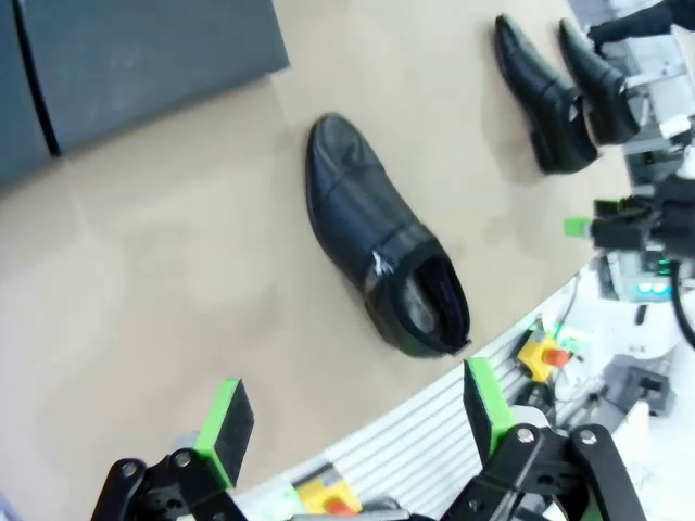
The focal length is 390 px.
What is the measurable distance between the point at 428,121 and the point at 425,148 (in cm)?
3.8

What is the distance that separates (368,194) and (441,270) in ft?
0.33

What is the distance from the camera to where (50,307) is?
0.29m

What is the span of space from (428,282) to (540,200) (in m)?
0.31

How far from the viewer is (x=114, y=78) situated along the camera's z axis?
24.8 centimetres

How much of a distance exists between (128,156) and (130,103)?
0.07 m

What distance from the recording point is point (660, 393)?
2330mm

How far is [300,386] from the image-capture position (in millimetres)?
400

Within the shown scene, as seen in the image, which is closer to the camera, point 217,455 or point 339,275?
point 217,455

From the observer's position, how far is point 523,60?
1.616 feet

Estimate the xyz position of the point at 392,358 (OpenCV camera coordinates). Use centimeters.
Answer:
(4.9, 10.7, 44.8)

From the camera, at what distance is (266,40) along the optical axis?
12.01 inches

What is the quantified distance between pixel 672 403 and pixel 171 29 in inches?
143.55

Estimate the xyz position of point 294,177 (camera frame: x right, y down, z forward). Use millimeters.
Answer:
(-56, -91, 391)

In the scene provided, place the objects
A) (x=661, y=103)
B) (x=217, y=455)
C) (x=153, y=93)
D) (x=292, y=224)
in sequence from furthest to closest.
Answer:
(x=661, y=103)
(x=292, y=224)
(x=153, y=93)
(x=217, y=455)

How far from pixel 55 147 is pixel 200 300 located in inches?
7.62

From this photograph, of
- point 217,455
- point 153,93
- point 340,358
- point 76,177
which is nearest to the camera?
point 217,455

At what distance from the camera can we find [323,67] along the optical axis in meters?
0.40

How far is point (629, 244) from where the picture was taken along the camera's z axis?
319 mm

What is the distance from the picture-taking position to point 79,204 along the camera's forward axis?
0.30 m

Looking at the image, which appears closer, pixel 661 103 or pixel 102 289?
pixel 102 289

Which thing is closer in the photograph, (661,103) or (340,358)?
(340,358)

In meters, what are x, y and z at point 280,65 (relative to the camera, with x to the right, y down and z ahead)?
(-0.062, -0.180, 0.319)
